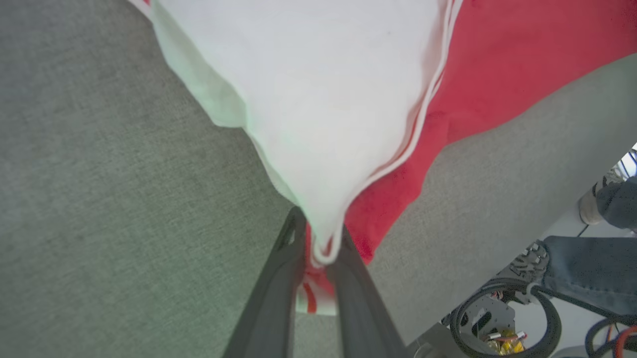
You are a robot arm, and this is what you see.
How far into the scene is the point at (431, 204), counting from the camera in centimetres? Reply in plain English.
16 cm.

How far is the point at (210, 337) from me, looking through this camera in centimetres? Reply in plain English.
About 11 cm from the camera.

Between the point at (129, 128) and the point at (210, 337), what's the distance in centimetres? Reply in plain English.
~10 cm

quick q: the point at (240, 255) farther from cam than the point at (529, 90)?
no

